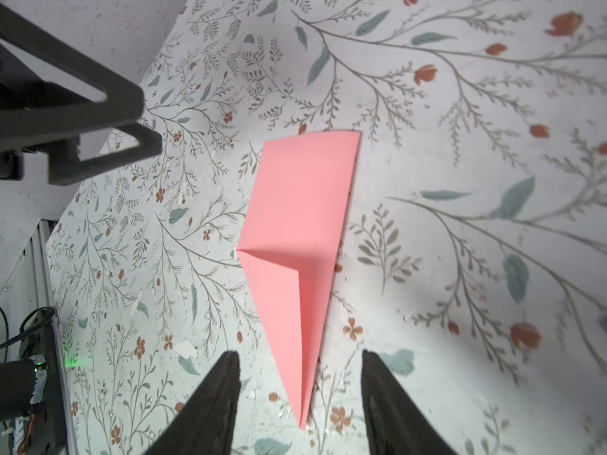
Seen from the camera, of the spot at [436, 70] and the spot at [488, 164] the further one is the spot at [436, 70].
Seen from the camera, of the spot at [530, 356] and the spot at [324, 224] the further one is the spot at [324, 224].
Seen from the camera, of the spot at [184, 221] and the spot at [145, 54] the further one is the spot at [145, 54].
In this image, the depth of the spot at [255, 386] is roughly 19 cm.
